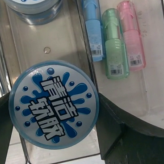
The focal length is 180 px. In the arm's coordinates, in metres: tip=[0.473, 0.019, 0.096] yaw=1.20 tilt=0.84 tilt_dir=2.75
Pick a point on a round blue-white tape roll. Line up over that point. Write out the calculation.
Round blue-white tape roll: pixel (53, 115)
Spot straight below the gripper: (54, 96)
Error right in the image ≈ 0.000 m
Error up in the image ≈ -0.009 m
Image right, in the arm's axes = (cos(yaw), sin(yaw)) = (cos(1.20), sin(1.20)) = (0.362, 0.932)
Image up, in the arm's axes = (-sin(yaw), cos(yaw)) = (-0.932, 0.362)
Move = error right × image right + error up × image up = 0.000 × (0.362, 0.932) + (-0.009) × (-0.932, 0.362) = (0.008, -0.003) m
Goal = tip + move = (0.473, 0.019) + (0.008, -0.003) = (0.481, 0.016) m
Length of the move = √(0.008² + (-0.003)²) = 0.009 m
Lined up to begin with (within 0.02 m)? 0.009 < 0.02, so yes
